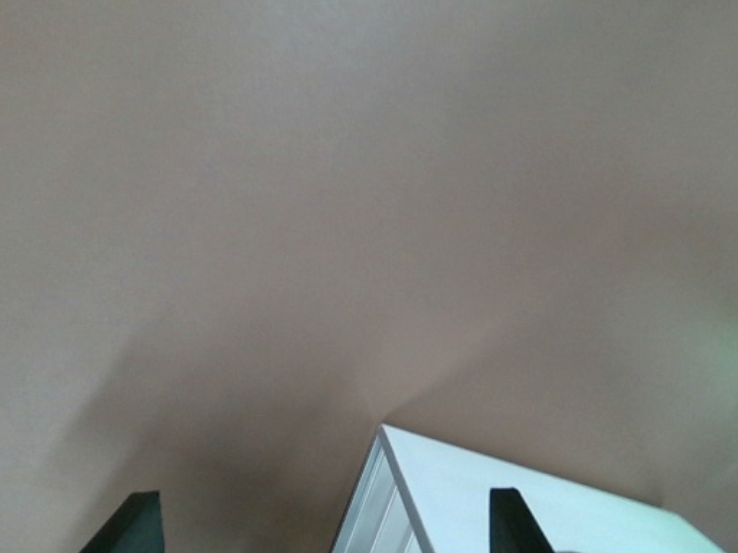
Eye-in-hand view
1. i need the depth for the surface at (179, 48)
46.7 cm
2. i need the depth for the surface at (126, 365)
50.2 cm
3. i need the depth for the surface at (637, 484)
59.9 cm
4. i need the depth for the surface at (61, 429)
50.2 cm
5. i need the depth for the surface at (516, 252)
53.6 cm
